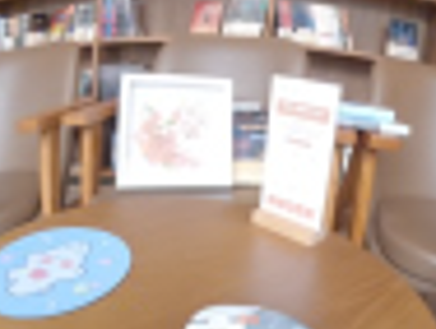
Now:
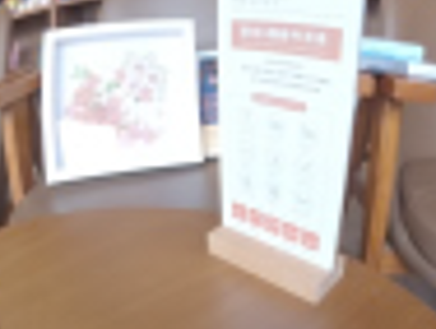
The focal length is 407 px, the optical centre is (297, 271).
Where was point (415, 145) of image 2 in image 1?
[391, 186]
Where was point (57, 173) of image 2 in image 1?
[126, 181]
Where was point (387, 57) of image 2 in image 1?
[367, 118]
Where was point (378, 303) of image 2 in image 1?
[344, 250]
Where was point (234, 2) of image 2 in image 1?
[280, 90]
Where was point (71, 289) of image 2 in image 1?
[173, 231]
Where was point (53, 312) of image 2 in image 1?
[164, 239]
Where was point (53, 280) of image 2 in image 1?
[160, 227]
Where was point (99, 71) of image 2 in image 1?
[161, 110]
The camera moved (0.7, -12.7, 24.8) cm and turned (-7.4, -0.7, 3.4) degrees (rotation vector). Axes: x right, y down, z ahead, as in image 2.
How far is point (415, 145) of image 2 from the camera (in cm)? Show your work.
In image 1: (391, 186)
Lens distortion: too large to triangulate
Depth ≈ 84.3 cm
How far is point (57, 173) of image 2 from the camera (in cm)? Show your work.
In image 1: (126, 181)
Lens distortion: too large to triangulate
Depth ≈ 59.2 cm
